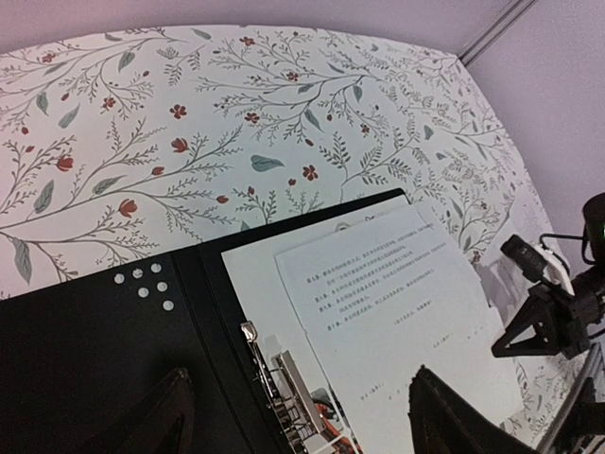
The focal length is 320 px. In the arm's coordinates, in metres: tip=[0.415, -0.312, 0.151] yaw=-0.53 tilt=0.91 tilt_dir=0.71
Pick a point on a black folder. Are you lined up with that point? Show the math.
Black folder: pixel (87, 345)
Going straight down, the gripper lands at: (223, 366)
Error right in the image ≈ -0.102 m
Error up in the image ≈ 0.004 m
Image right, in the arm's axes = (cos(yaw), sin(yaw)) = (cos(-0.53), sin(-0.53)) = (0.863, -0.506)
Image up, in the arm's axes = (-sin(yaw), cos(yaw)) = (0.506, 0.863)
Move = error right × image right + error up × image up = -0.102 × (0.863, -0.506) + 0.004 × (0.506, 0.863) = (-0.086, 0.055) m
Target = tip + move = (0.415, -0.312) + (-0.086, 0.055) = (0.329, -0.257) m
Distance to move = √((-0.086)² + 0.055²) = 0.102 m
Lined up (within 0.02 m)? 0.102 ≥ 0.02, so no
